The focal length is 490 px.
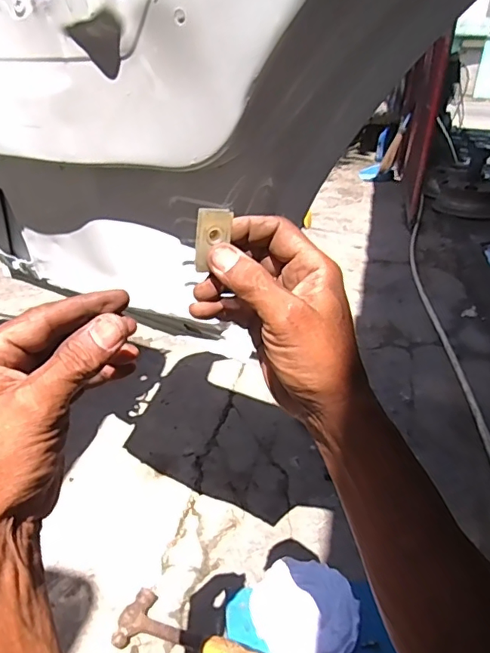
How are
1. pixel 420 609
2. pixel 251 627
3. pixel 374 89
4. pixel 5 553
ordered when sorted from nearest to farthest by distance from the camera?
1. pixel 5 553
2. pixel 420 609
3. pixel 374 89
4. pixel 251 627

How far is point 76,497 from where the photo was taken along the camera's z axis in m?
1.026

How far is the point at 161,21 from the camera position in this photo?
35.2 centimetres

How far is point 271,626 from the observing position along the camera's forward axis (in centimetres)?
72.6

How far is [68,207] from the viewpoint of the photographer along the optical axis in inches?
21.07

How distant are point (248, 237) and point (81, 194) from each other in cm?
26.2

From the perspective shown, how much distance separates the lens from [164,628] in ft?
2.486

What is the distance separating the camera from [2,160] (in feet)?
1.679

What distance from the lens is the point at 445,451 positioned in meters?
1.182

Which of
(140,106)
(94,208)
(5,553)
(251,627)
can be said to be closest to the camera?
(5,553)

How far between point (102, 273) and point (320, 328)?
1.073 feet

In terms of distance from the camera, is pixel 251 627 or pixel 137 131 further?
pixel 251 627

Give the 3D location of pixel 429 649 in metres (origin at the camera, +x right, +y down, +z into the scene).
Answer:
(0.116, 0.202, 0.306)

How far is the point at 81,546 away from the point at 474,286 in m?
1.842

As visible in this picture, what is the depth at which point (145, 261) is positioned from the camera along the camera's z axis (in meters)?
0.522

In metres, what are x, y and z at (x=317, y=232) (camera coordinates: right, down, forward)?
(0.397, -0.516, 2.699)

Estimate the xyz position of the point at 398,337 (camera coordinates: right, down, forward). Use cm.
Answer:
(52.3, 3.6, 167.8)

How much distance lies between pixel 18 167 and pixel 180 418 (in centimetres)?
85.3

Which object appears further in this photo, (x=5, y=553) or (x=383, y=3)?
(x=383, y=3)

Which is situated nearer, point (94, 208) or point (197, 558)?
point (94, 208)

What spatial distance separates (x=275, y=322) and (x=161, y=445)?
95.4 cm

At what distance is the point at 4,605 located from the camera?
245 millimetres

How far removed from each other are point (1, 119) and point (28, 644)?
43.5 centimetres
